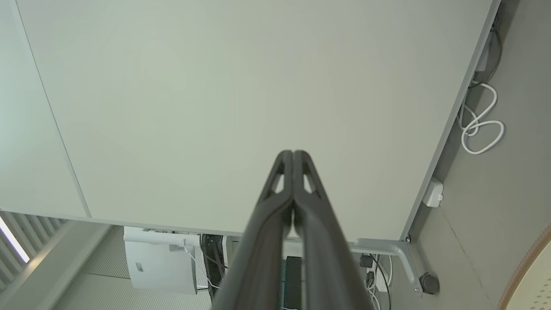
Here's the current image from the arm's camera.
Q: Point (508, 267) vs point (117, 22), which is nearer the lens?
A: point (508, 267)
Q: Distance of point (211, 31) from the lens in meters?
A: 0.637
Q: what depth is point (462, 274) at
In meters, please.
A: 0.712
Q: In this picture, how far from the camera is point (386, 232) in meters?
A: 0.957
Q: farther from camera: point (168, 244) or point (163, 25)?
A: point (168, 244)
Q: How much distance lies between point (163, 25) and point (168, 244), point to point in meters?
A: 0.849
